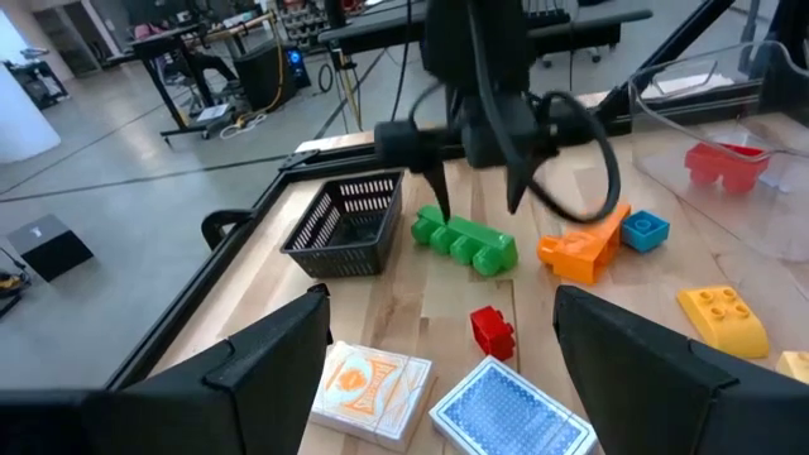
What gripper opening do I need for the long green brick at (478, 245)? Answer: 4.2 cm
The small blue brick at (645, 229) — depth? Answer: 37.9 cm
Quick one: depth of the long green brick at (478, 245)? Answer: 41.3 cm
